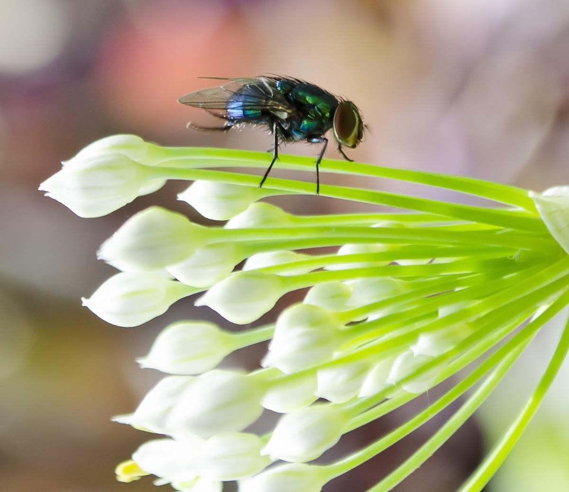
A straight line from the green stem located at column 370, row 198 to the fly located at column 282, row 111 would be 0.010 m long.
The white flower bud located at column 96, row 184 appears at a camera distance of 0.031 m.
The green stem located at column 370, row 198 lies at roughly 0.033 m from the camera.
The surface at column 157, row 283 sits 0.034 m from the camera.
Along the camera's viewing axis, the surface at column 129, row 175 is 0.032 m out.
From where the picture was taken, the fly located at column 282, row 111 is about 0.041 m away.
